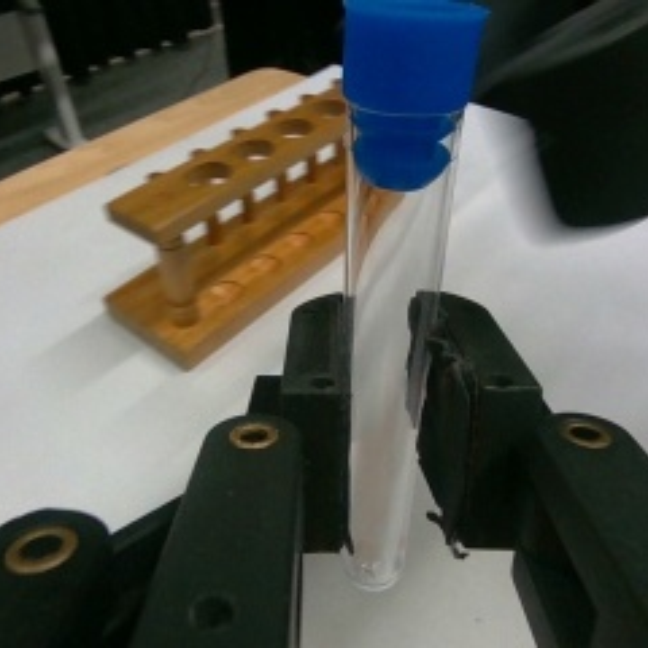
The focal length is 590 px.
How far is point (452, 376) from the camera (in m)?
0.079
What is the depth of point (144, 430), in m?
0.270
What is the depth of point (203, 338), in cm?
29.4
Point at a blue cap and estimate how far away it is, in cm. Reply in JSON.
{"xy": [411, 36], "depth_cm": 5.6}
